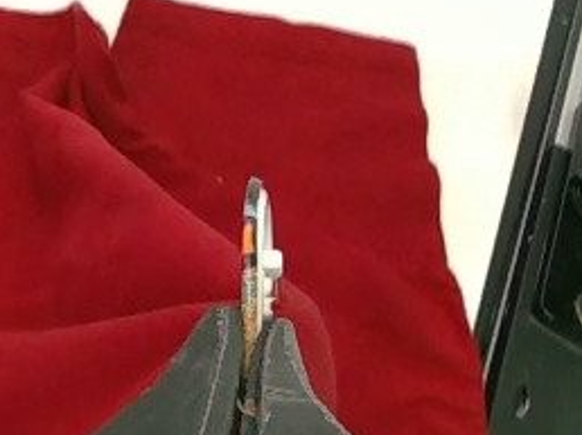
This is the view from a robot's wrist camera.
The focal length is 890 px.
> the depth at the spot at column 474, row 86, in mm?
589 millimeters.
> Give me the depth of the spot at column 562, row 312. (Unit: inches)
19.6 inches.
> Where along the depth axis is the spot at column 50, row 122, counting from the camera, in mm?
424 millimeters.
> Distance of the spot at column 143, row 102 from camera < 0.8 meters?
Yes.
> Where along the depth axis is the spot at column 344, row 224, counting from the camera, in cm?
47.9 centimeters.
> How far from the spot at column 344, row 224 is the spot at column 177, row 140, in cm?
9.9 centimeters.
